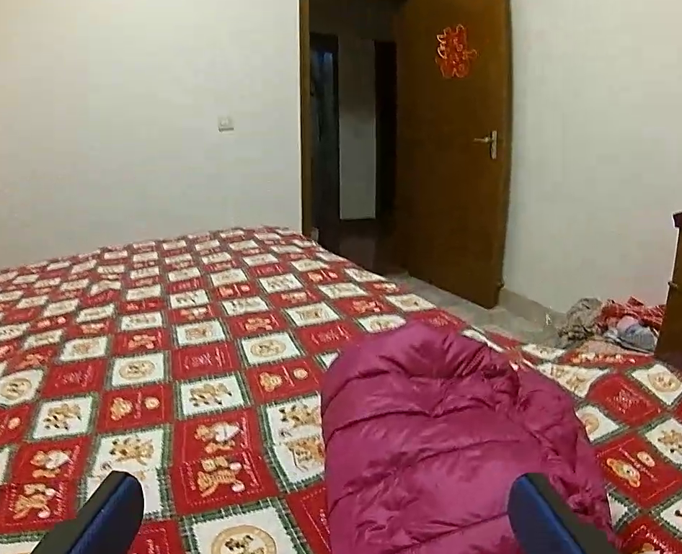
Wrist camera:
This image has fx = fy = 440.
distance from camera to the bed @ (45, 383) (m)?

0.476 meters

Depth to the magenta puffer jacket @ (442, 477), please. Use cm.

24.5 centimeters

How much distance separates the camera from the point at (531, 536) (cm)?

8.5 centimeters

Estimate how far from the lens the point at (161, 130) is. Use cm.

210.4 centimeters

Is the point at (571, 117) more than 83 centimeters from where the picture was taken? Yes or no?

yes

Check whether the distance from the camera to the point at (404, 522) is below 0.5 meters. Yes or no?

yes

